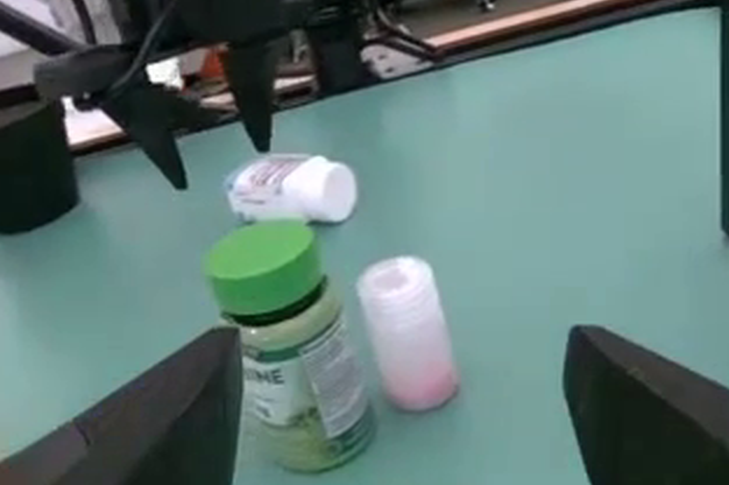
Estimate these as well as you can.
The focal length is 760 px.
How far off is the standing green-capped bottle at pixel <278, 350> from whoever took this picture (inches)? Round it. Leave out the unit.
11
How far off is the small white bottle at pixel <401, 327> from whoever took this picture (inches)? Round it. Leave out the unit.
12
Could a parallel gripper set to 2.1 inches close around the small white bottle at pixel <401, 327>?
Yes
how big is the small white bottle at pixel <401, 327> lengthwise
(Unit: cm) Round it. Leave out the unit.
7
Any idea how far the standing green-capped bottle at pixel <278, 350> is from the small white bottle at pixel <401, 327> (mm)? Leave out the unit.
54
